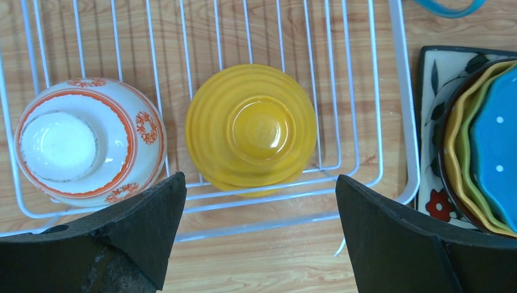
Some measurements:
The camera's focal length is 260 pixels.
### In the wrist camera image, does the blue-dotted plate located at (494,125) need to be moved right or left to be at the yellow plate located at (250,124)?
Left

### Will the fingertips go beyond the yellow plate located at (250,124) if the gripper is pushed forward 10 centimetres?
Yes

